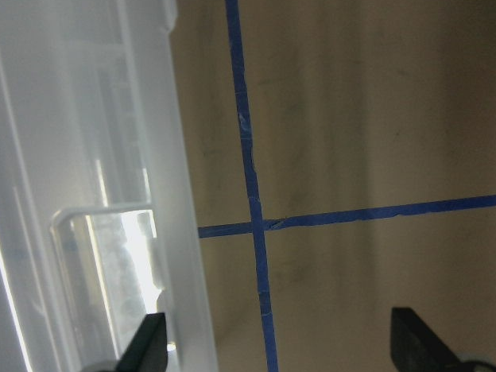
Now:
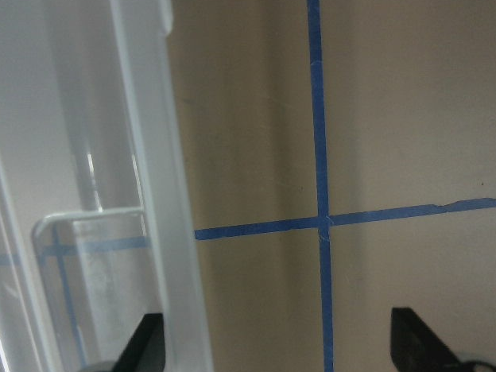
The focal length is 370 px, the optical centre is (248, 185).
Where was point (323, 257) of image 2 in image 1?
out of view
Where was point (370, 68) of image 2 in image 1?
out of view
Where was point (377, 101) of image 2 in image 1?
out of view
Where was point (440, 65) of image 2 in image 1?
out of view
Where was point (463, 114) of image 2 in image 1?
out of view
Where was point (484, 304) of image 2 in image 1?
out of view
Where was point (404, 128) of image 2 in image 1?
out of view
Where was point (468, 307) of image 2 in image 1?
out of view
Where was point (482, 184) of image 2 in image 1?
out of view
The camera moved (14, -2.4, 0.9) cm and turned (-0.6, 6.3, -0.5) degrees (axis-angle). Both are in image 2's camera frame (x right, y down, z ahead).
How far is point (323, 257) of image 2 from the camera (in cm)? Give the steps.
In image 1: out of view, so can't triangulate
Depth by eye ≈ 33.6 cm
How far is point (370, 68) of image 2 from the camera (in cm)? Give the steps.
In image 1: out of view, so can't triangulate
Depth by eye ≈ 30.4 cm
